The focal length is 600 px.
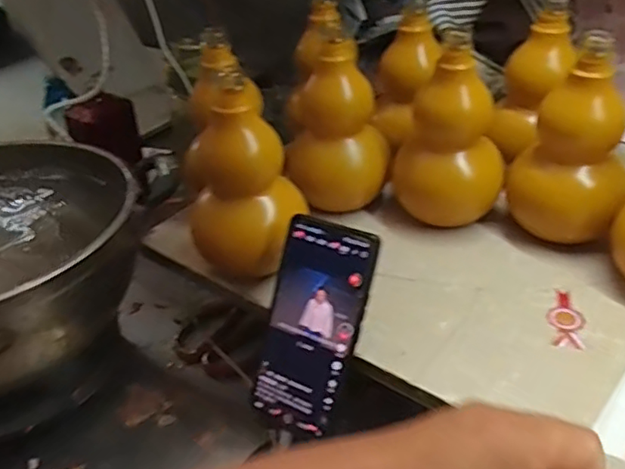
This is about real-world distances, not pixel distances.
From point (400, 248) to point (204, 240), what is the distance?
0.179 m

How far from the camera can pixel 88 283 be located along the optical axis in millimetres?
490

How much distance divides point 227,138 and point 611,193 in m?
0.323

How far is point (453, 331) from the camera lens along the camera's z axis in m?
0.459

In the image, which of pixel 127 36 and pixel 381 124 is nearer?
pixel 381 124

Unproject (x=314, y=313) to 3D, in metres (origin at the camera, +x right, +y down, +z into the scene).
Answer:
(0.002, 0.060, 0.454)

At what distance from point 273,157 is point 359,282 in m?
0.131

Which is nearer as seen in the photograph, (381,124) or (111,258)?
(111,258)

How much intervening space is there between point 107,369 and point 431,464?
43.5cm

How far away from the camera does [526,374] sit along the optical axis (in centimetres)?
42.2

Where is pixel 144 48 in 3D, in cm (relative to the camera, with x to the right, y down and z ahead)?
(-30.4, -33.6, 108.3)

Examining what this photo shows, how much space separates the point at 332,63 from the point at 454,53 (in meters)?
0.106

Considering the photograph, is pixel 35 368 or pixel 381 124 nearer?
pixel 35 368

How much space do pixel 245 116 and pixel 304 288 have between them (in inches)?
5.55

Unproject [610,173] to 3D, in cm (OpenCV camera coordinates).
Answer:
(24.9, -5.1, 50.0)

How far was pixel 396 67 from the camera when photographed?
0.605m

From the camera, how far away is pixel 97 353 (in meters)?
0.582

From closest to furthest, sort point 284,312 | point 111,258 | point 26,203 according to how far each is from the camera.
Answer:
point 284,312, point 111,258, point 26,203

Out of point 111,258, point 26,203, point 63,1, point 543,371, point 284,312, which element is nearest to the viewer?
point 543,371

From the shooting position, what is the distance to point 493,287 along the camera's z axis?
19.63 inches

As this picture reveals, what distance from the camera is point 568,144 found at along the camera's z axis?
0.495 meters

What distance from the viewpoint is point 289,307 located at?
46.3cm

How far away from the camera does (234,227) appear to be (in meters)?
0.494
